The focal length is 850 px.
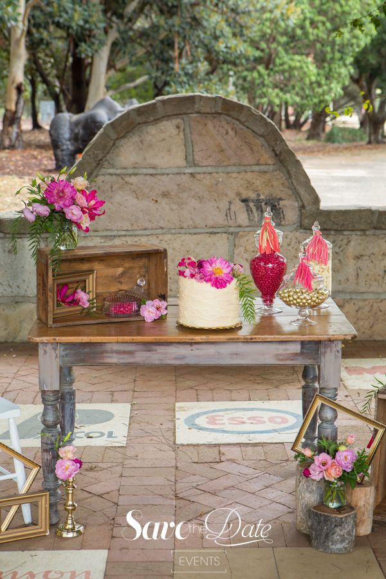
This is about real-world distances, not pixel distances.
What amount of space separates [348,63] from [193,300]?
80.7ft

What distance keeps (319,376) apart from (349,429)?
1551mm

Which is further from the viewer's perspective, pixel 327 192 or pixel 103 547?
pixel 327 192

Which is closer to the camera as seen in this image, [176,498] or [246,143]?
[176,498]

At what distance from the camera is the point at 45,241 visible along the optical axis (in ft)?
23.0

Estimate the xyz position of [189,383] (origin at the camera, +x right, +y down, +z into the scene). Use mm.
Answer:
(-27, 710, 6410)

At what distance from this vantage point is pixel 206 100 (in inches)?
267

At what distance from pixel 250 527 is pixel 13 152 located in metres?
18.2

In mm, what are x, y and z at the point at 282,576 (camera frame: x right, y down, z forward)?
(372, 1200, 3557)

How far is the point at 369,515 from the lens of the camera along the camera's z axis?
3.91 m

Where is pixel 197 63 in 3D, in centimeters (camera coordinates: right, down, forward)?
(12, -555, 2091)

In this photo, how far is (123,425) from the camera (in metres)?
5.45

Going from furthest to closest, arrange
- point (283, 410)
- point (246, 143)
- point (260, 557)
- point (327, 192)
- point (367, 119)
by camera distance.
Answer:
point (367, 119)
point (327, 192)
point (246, 143)
point (283, 410)
point (260, 557)

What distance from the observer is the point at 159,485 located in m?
4.51

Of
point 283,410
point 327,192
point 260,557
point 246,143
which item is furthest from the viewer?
point 327,192

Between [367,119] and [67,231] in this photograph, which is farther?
[367,119]

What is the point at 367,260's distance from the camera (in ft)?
23.7

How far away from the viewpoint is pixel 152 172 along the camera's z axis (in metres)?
6.90

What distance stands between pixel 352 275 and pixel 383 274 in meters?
0.26

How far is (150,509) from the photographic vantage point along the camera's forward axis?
4.21 m

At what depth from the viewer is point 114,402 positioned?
5.94m

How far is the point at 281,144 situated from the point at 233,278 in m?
3.17

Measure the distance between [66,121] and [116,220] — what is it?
1106 cm
